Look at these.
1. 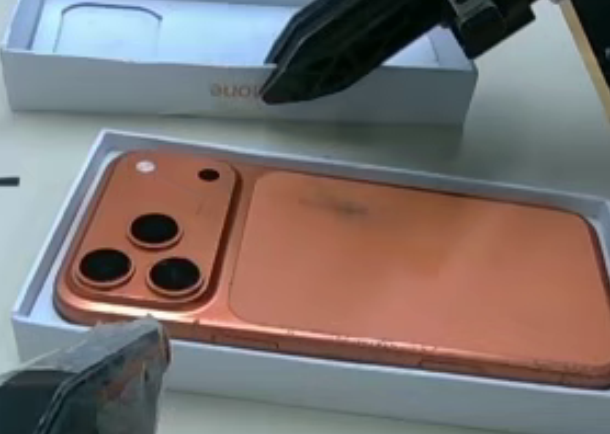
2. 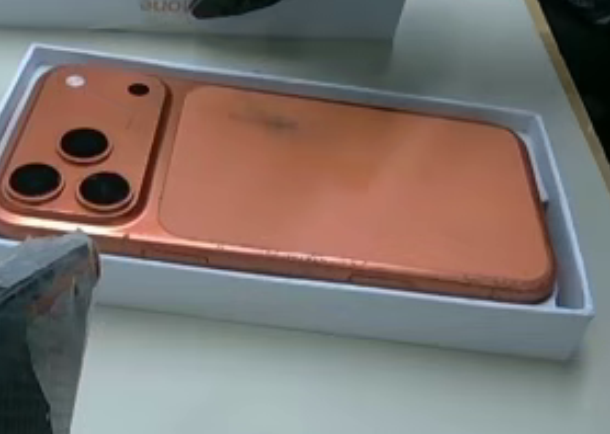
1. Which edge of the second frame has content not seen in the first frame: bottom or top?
bottom
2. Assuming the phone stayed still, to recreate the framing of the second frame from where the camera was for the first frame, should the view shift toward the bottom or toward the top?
toward the bottom
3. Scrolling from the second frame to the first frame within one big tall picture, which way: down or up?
up
